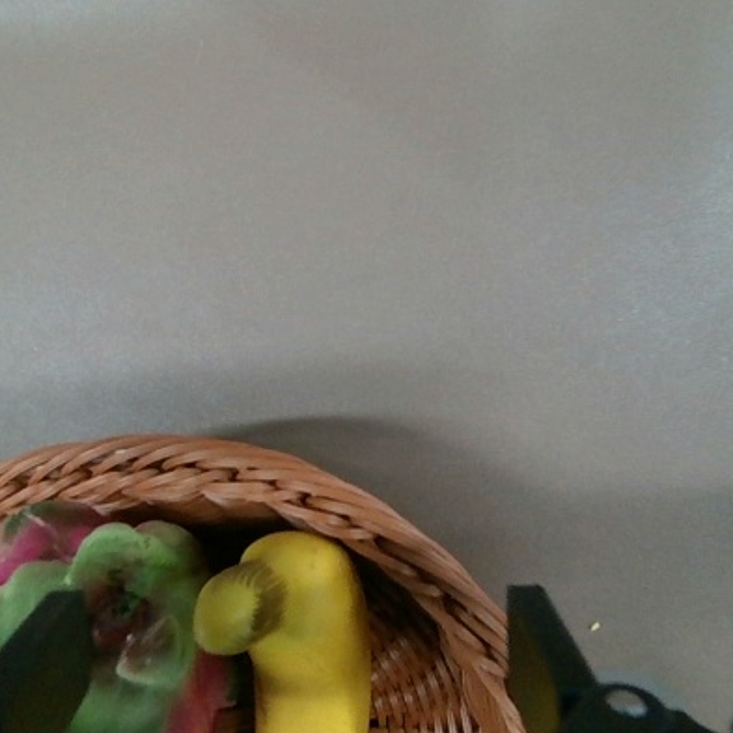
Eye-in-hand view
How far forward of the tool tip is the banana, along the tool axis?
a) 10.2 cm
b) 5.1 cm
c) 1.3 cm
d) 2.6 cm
d
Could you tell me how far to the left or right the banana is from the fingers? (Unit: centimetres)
0.4 cm to the left
